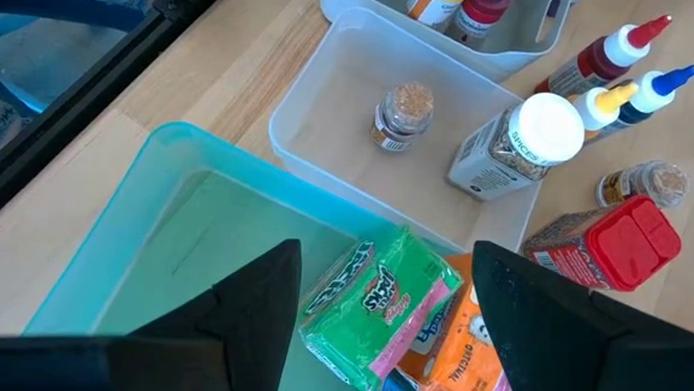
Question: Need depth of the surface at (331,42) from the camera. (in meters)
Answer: 0.291 m.

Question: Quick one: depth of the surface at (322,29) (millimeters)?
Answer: 349 mm.

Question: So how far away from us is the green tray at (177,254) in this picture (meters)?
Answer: 0.286 m.

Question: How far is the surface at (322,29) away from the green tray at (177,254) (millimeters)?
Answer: 226 mm.

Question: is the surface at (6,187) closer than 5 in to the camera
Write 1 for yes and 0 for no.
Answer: 0

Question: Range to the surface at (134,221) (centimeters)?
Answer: 26.9 cm.

